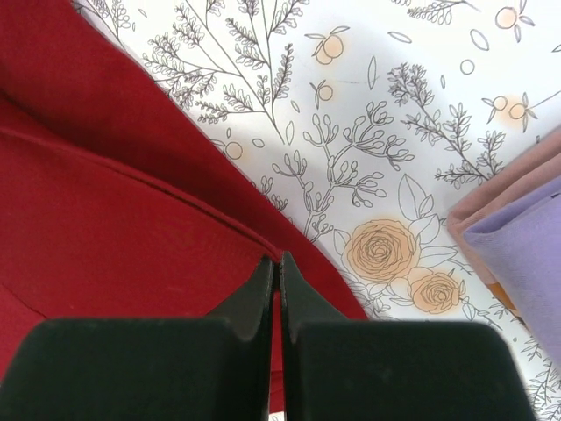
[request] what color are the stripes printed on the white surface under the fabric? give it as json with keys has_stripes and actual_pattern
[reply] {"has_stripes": false, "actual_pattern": "line-drawn flowers and leafy sprigs with pale orange accents"}
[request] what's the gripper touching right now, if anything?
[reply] its closed tips look to be at the edge of the red fabric.
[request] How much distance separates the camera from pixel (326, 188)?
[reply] 7.2 in
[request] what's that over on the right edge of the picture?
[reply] it's some folded fabric, one piece lavender and one dusty pink.
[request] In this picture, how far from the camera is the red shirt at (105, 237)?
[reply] 7.6 in
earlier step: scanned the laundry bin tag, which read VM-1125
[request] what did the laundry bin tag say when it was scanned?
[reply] the laundry bin tag read VM-1125.
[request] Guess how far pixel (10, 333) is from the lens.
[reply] 8.9 in
